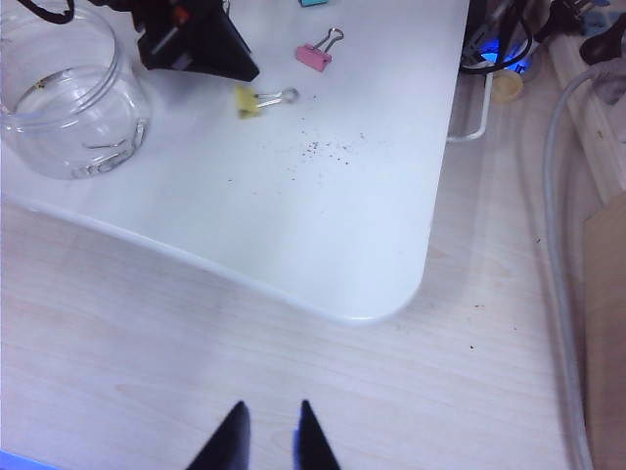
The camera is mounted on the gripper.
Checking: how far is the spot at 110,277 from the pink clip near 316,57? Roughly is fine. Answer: approximately 24 centimeters
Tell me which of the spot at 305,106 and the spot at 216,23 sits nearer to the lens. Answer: the spot at 216,23
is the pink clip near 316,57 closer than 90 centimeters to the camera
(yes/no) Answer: yes
